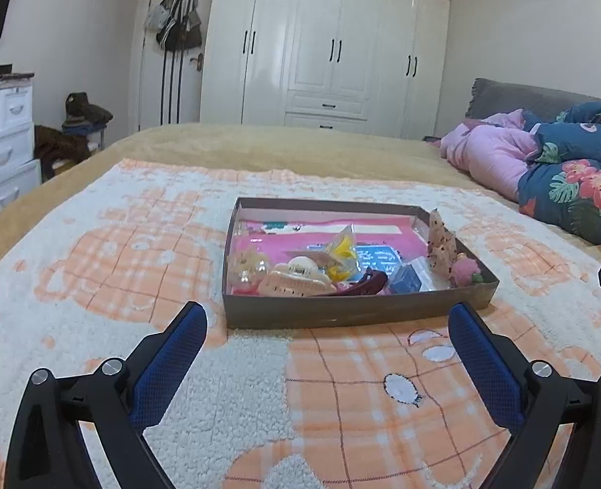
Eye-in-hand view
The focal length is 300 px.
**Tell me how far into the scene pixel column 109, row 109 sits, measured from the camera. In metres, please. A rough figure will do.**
2.29 m

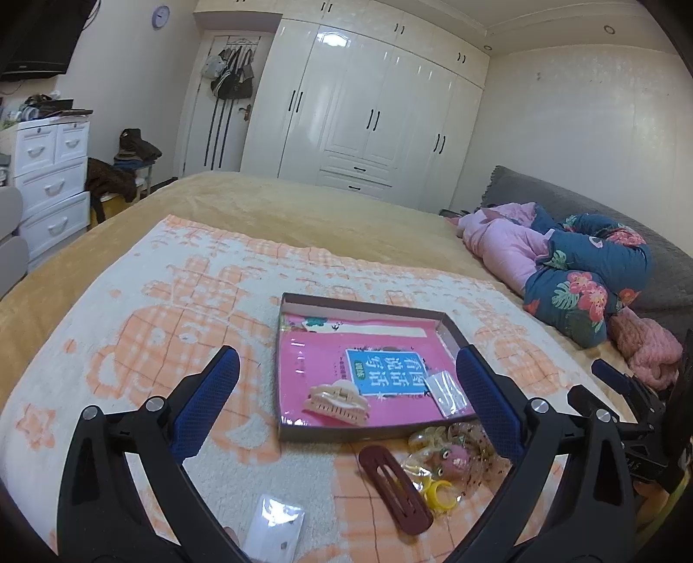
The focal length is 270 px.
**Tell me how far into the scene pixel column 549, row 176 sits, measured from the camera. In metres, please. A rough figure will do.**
1.57 m

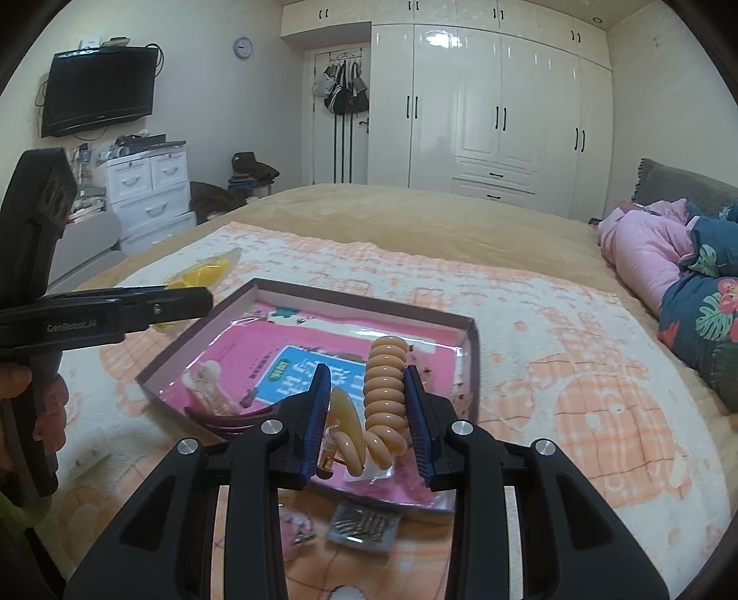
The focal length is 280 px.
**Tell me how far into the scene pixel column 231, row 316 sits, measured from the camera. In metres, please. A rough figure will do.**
0.34 m

